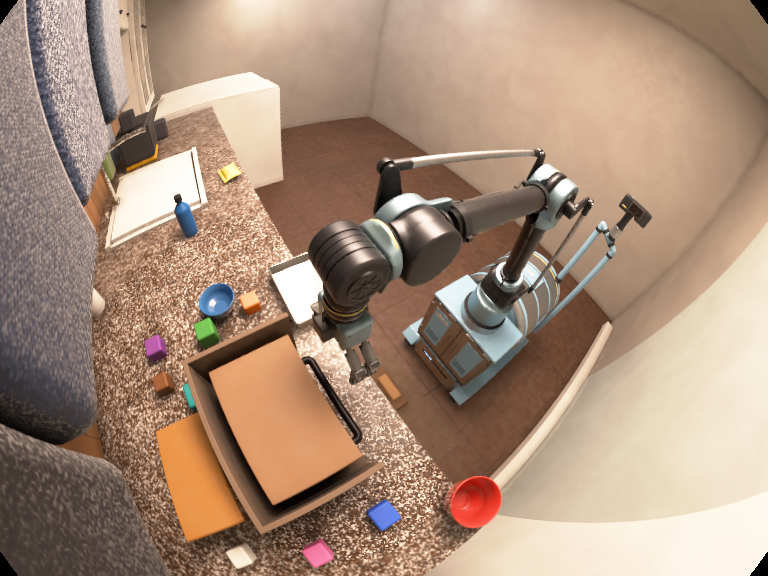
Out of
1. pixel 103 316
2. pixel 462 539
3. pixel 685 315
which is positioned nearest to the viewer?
pixel 462 539

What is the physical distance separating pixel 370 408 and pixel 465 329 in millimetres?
670

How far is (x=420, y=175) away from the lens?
9.771 feet

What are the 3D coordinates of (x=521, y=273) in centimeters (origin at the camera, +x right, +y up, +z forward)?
(49.0, 5.2, 91.8)

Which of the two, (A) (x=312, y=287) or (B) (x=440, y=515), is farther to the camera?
(A) (x=312, y=287)

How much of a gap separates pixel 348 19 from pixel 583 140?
3.219 metres

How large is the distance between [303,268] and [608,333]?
2.577 m

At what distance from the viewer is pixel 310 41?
8.208 feet

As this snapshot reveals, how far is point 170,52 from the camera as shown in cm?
160.7

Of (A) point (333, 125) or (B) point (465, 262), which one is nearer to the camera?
(B) point (465, 262)

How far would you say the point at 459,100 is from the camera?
2602mm

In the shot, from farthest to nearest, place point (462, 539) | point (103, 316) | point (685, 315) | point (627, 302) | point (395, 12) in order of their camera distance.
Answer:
1. point (395, 12)
2. point (627, 302)
3. point (685, 315)
4. point (103, 316)
5. point (462, 539)

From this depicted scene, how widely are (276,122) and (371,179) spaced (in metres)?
1.135

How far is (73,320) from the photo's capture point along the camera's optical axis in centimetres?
13.8

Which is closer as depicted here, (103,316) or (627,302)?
(103,316)

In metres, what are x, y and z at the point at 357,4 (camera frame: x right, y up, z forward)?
(-0.347, 3.709, 2.316)

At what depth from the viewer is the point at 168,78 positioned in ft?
5.997

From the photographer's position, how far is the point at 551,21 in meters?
1.326

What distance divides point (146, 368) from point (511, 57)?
3.315m

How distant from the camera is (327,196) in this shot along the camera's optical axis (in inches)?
97.60

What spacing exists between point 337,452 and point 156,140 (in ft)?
5.987

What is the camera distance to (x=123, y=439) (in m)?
0.391

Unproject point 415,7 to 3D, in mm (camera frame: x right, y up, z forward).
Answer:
(393, 3499, 2233)
